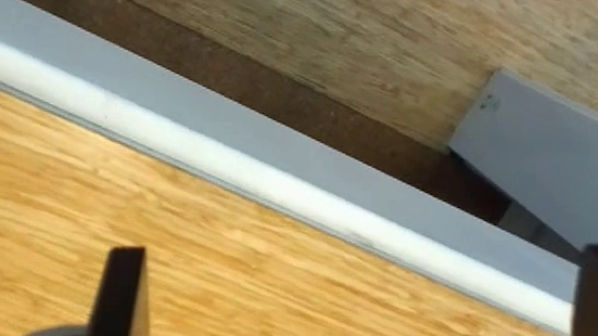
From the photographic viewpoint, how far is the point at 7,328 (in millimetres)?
400

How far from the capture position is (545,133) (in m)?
1.07

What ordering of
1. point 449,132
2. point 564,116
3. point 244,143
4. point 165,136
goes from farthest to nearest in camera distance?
point 449,132
point 564,116
point 244,143
point 165,136

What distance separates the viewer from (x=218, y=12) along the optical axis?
3.614 ft

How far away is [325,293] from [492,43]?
2.853 ft

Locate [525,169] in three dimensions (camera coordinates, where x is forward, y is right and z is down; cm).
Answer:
(106.4, 28.8, 0.3)

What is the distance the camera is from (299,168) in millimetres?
436

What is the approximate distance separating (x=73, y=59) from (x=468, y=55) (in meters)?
0.90

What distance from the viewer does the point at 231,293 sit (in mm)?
423

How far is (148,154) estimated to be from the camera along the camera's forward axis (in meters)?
0.39

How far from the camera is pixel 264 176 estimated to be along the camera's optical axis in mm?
410

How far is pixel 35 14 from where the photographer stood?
1.497 feet

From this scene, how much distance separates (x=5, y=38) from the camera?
372 mm

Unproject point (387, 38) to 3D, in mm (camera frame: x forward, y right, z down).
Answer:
(1177, 125, -187)

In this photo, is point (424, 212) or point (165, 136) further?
point (424, 212)

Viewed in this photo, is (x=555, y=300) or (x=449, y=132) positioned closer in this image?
(x=555, y=300)

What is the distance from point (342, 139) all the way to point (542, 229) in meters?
0.31

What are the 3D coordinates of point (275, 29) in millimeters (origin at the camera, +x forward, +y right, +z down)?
(1130, -36, -195)

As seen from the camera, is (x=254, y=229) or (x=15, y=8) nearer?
(x=254, y=229)

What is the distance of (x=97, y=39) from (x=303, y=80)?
69.5 cm

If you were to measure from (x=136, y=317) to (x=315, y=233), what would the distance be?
0.29m

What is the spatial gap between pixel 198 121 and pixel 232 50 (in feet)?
2.37

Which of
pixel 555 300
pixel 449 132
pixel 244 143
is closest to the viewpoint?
pixel 244 143
